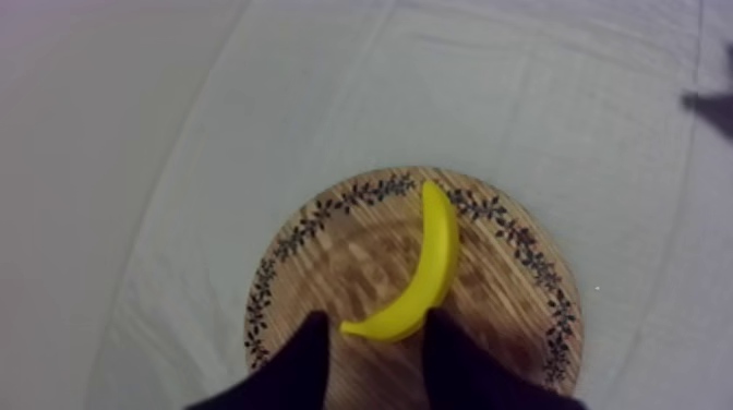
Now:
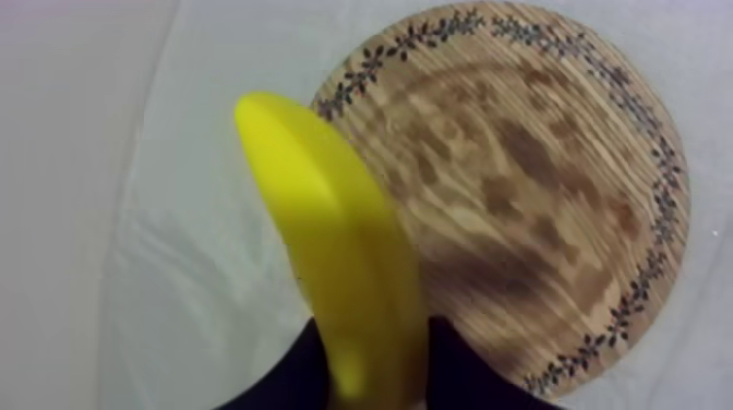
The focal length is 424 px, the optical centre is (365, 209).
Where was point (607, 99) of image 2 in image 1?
[512, 257]
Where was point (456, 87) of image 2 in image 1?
[386, 240]
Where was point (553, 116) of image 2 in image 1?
[464, 268]
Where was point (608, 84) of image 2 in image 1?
[515, 243]
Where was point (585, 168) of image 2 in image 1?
[486, 314]
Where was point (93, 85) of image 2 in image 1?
[104, 190]
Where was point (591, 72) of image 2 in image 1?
[501, 233]
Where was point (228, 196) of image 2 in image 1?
[204, 302]
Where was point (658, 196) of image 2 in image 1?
[551, 341]
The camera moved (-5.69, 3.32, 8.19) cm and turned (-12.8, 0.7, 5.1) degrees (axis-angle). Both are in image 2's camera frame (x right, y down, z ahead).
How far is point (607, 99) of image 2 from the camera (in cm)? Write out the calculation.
In image 1: (512, 257)
Lens distortion: too large to triangulate
Depth ≈ 26.9 cm
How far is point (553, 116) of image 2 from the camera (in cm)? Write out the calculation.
In image 1: (464, 268)
Lens distortion: too large to triangulate
Depth ≈ 28.8 cm
